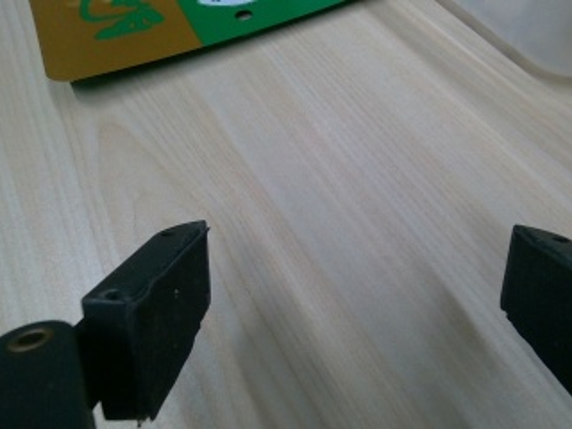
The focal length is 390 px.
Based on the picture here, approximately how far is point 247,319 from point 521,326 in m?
0.073

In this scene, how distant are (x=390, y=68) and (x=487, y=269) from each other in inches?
3.50

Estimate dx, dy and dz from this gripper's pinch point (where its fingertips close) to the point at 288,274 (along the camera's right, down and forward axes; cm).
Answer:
(-1.7, 1.2, 1.0)

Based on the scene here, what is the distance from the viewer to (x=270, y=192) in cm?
13.5

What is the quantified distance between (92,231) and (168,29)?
94 mm

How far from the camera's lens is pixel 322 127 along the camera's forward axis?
0.146 metres

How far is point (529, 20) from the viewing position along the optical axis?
13.9cm

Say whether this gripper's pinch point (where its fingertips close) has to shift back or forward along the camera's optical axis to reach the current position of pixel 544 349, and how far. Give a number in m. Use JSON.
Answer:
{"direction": "back", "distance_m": 0.036}

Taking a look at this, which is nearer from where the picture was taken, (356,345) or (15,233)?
(356,345)

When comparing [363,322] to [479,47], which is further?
[479,47]

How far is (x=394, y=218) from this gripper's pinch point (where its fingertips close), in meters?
0.024

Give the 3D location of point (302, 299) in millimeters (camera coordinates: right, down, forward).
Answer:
(5, 26, 118)

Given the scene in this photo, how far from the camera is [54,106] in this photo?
0.529ft

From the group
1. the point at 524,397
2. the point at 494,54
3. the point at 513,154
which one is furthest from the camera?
the point at 494,54

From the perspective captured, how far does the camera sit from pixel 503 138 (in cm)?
13.7

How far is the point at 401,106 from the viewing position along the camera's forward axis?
147 mm

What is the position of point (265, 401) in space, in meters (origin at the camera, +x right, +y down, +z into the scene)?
(-0.005, 0.051, 0.106)

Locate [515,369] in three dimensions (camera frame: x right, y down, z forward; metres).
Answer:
(0.064, 0.043, 0.103)

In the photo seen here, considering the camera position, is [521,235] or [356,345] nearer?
[521,235]

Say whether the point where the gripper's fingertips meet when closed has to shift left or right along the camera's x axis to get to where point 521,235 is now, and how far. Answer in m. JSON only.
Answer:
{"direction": "right", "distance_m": 0.033}

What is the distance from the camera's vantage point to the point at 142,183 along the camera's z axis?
0.141 meters

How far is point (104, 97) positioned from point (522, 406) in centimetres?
17.9

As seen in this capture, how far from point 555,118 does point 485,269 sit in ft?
0.233

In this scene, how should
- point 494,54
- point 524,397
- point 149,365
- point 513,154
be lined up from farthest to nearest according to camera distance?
point 494,54 → point 513,154 → point 524,397 → point 149,365

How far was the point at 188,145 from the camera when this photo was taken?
0.147 metres

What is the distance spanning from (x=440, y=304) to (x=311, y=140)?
0.238ft

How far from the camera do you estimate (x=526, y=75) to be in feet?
0.491
